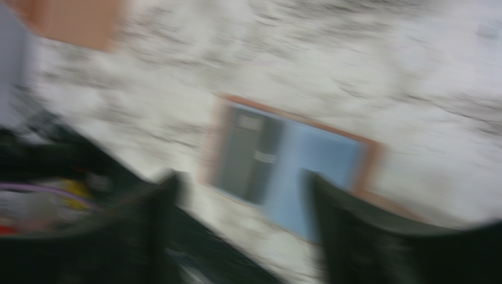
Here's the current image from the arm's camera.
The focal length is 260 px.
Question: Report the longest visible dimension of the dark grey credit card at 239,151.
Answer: 8.5 centimeters

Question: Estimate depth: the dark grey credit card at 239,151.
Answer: 25.4 centimeters

